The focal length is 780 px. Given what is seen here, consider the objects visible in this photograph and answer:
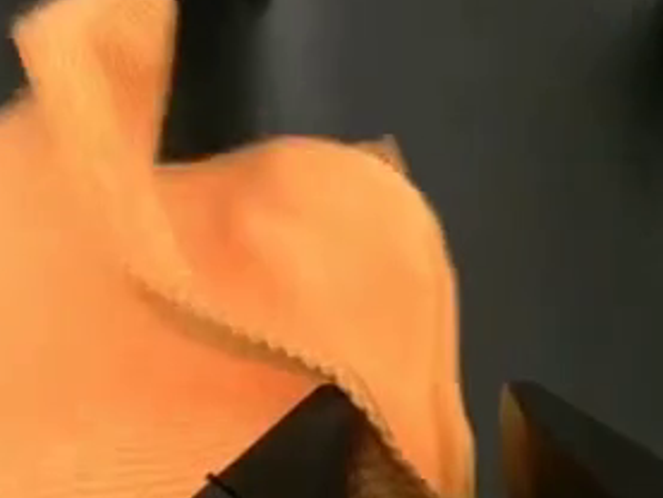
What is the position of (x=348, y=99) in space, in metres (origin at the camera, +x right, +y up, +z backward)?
(0.006, 0.053, -0.279)

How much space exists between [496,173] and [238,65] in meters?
0.106

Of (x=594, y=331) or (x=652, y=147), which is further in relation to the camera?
(x=652, y=147)

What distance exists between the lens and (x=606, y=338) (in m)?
0.209

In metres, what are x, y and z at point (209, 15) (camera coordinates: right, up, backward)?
(-0.049, 0.093, -0.315)

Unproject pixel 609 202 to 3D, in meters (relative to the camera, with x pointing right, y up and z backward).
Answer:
(0.088, 0.015, -0.244)

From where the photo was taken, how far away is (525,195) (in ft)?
0.807

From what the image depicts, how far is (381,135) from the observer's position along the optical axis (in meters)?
0.266

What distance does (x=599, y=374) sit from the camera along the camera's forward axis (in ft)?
0.661

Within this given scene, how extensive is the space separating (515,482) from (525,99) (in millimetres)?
205

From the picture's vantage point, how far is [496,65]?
0.957 ft

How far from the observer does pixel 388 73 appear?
0.289 metres

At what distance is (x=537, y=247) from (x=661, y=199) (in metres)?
0.048

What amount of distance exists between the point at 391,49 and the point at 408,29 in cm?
1.5

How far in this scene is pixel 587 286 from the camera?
8.71 inches

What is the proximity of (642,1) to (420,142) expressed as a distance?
13.3 centimetres

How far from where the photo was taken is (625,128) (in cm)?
26.8

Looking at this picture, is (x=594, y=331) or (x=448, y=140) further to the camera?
(x=448, y=140)

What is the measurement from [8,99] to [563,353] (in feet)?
0.685

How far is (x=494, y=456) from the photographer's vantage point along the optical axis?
0.610ft
